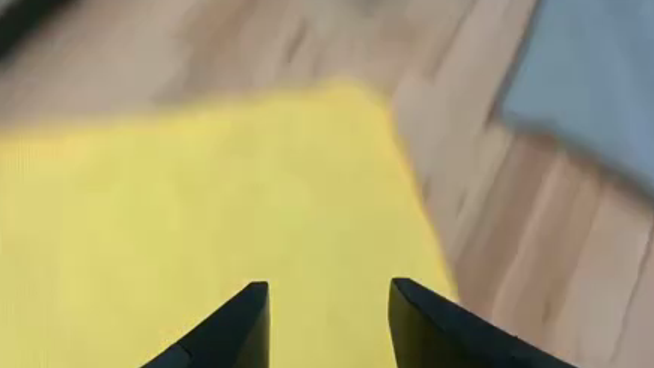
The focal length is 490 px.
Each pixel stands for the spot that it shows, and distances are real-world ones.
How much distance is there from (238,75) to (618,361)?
1.063ft

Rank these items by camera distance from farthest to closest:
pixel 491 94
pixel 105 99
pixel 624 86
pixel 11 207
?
pixel 624 86
pixel 491 94
pixel 105 99
pixel 11 207

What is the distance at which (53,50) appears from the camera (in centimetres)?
31.5

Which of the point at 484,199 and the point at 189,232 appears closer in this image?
the point at 189,232

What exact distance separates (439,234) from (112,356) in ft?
0.723

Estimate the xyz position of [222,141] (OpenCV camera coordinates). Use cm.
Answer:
(-7.0, -2.8, 32.1)

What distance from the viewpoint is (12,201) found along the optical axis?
0.892 ft

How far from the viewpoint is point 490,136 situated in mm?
379

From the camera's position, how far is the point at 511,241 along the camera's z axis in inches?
13.72

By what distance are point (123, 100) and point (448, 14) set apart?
26.7 centimetres

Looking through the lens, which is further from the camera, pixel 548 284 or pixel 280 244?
pixel 548 284

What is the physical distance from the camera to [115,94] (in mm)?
314

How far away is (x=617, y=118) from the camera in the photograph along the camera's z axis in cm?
40.9

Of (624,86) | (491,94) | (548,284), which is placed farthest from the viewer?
(624,86)

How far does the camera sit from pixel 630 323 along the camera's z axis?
348 millimetres

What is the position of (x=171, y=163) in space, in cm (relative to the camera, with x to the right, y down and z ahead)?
(-10.1, -1.3, 30.6)

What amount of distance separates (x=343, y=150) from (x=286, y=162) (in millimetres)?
42

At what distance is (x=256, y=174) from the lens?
0.319 meters

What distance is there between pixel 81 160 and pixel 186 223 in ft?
0.252

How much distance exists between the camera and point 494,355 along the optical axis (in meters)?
0.069

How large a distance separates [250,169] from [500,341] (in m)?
0.258

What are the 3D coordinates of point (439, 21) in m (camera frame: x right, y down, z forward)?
(0.089, -0.130, 0.410)
